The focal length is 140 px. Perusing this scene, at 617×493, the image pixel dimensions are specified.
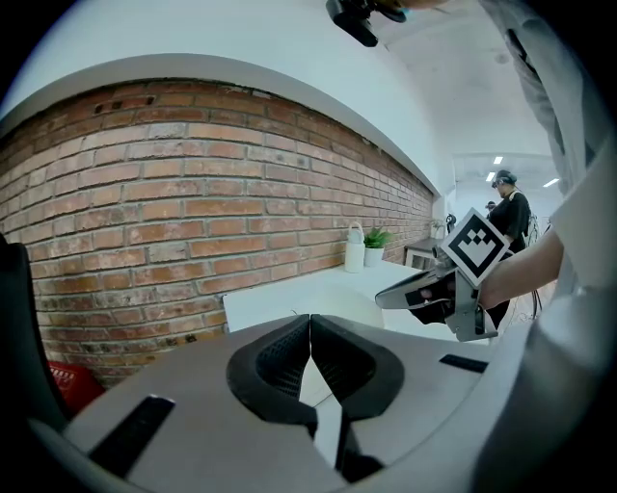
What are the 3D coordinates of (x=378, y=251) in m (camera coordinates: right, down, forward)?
(0.341, 0.033, 0.671)

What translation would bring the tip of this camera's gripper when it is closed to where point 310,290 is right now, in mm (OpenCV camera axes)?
(0, 101, 370)

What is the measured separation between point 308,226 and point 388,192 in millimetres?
768

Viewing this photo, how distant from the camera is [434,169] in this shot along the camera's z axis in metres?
1.38

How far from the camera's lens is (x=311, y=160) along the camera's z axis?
1.788 ft

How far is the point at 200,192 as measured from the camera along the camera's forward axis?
0.34 meters

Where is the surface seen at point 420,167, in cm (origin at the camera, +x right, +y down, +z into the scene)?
(97.8, -68.2, 99.3)

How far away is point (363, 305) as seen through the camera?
386 millimetres

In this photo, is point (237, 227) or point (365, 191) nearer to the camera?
point (237, 227)

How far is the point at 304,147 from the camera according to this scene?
0.52 meters

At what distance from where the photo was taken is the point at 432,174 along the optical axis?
1296 millimetres

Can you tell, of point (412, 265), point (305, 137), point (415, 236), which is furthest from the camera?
point (415, 236)

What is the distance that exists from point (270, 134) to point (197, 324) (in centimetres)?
69.5

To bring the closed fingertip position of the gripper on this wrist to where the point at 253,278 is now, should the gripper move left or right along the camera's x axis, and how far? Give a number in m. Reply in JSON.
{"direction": "left", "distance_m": 0.199}

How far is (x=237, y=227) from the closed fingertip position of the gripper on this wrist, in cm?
40.3

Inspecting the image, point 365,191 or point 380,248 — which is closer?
point 380,248

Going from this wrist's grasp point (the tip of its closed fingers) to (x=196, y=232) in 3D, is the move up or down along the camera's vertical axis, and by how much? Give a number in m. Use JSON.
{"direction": "up", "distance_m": 0.089}

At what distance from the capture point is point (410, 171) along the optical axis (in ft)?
3.93

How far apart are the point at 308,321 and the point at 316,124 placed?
0.72 meters

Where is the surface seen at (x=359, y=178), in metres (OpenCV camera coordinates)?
(0.275, -0.364, 0.730)

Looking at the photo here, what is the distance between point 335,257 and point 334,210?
0.23 m

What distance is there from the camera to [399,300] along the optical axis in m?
0.18

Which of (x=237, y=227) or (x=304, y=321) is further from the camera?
(x=237, y=227)

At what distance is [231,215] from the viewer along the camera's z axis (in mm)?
408

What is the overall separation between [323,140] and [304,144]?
0.384 feet

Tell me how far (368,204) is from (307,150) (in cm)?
48.2

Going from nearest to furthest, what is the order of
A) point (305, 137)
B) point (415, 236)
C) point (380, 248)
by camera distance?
point (305, 137) → point (380, 248) → point (415, 236)
